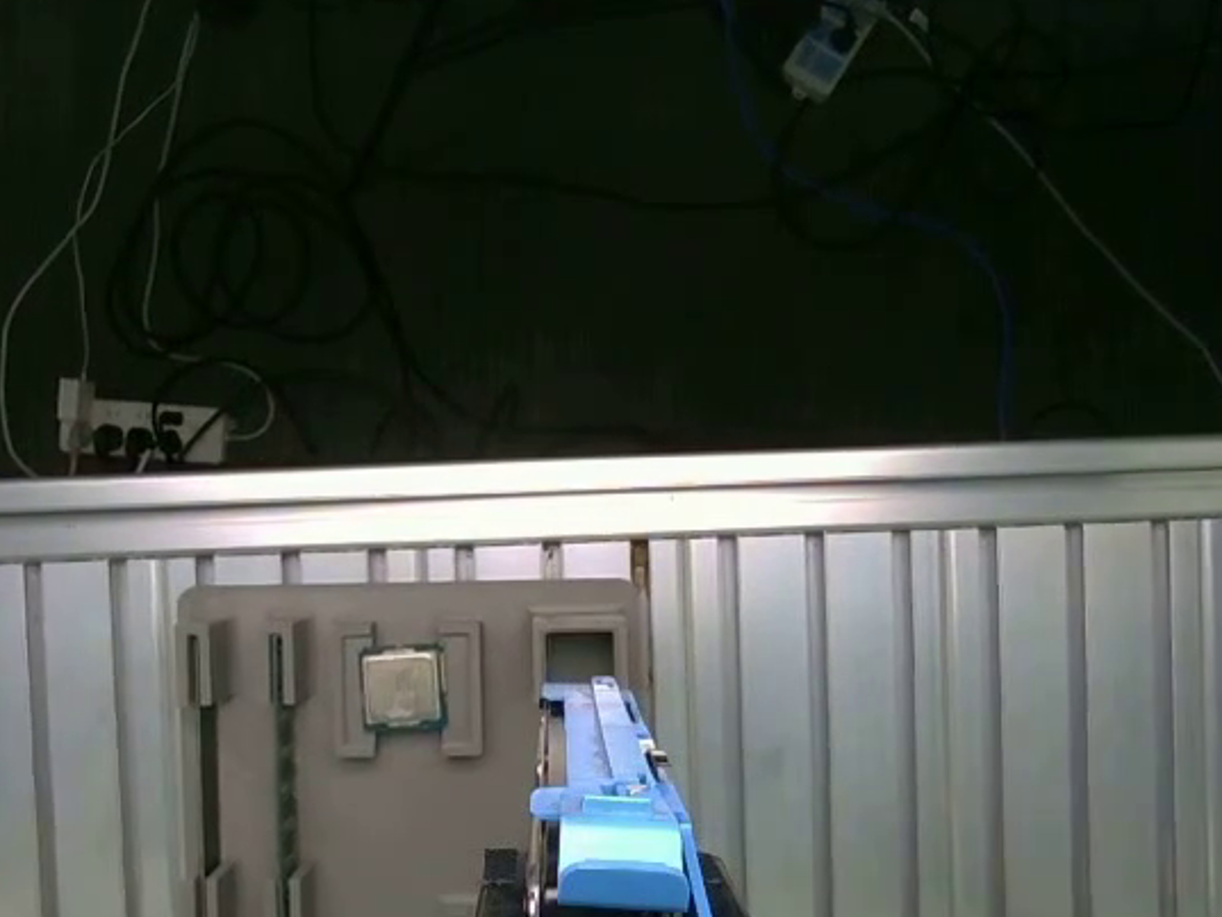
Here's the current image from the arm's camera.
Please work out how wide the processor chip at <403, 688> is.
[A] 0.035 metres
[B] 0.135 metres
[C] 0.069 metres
A
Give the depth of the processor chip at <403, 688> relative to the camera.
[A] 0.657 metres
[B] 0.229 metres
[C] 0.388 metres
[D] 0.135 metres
C
